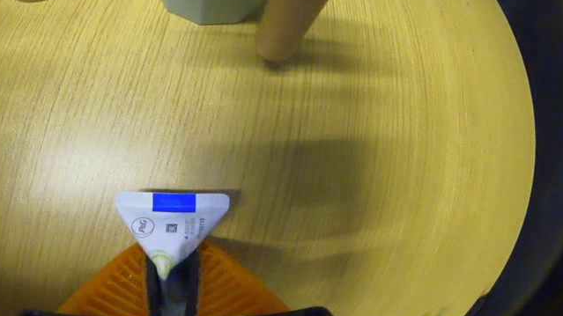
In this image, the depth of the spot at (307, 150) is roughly 16.0 centimetres.
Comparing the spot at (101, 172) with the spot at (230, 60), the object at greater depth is the spot at (230, 60).
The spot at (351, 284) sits 16.7 centimetres from the camera.
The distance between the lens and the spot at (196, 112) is 14.3 centimetres.
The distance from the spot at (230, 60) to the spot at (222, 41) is 1.4 centimetres.
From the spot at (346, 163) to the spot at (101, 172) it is 13.7 centimetres.
